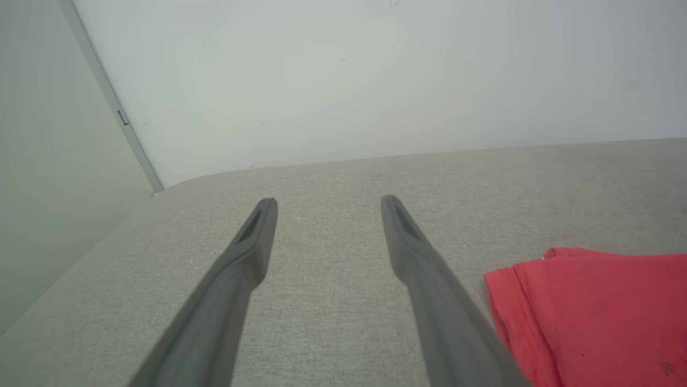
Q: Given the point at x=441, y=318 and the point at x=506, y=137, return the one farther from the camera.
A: point at x=506, y=137
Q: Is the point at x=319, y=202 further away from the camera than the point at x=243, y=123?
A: no
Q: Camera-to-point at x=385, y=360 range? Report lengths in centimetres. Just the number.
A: 19
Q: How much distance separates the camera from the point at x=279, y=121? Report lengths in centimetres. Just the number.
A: 65
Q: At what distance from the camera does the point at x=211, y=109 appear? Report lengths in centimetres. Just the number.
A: 64
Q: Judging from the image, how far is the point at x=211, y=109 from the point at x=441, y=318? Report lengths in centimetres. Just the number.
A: 71
